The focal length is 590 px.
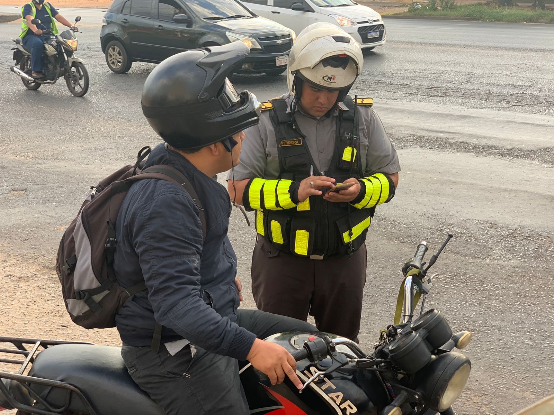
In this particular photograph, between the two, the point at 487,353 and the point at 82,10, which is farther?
the point at 82,10

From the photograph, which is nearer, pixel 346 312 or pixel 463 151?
pixel 346 312

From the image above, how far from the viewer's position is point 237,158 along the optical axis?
2186 millimetres

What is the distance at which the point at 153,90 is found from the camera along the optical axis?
205 centimetres

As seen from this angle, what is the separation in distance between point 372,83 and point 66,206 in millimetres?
6771

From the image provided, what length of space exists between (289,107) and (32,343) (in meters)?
1.64

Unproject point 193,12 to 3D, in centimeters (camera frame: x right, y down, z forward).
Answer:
(-174, -407, 1220)

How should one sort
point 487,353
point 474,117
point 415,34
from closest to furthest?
1. point 487,353
2. point 474,117
3. point 415,34

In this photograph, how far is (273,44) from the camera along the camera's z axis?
1191cm

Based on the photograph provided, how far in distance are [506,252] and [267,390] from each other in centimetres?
366

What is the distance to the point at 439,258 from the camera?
511 cm

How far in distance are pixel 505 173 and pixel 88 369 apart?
584 cm

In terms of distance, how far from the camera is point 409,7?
25016 mm

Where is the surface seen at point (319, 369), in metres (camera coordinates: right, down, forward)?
(0.15, 0.56, 2.01)

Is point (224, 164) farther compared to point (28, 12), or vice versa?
point (28, 12)

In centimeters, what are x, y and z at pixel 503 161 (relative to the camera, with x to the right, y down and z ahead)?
(278, -57, 718)

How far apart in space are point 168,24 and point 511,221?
9.13 metres

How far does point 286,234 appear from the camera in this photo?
3055 millimetres

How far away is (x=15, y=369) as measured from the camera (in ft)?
12.2

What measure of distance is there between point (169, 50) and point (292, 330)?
438 inches

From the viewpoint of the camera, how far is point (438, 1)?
2584 centimetres

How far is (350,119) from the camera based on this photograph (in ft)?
9.86

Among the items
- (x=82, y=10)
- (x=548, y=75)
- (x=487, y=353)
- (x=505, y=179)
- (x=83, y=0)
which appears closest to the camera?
(x=487, y=353)
